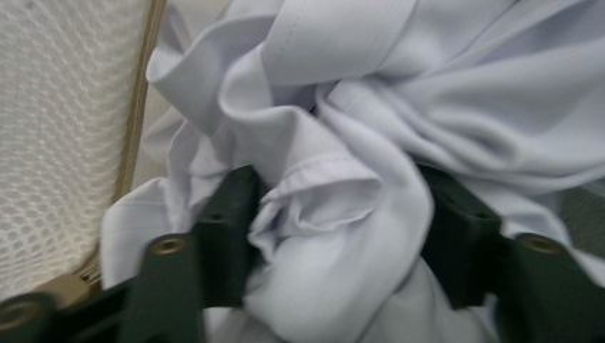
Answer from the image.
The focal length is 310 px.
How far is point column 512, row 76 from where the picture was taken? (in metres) 0.074 m
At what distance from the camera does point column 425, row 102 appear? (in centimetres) 8.0 cm
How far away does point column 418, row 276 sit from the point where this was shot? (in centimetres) 7.7 cm
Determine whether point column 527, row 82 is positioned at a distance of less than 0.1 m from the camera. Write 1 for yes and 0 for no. 1
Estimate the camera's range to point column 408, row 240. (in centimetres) 7.3 cm
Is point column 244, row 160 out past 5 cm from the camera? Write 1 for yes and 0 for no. 1
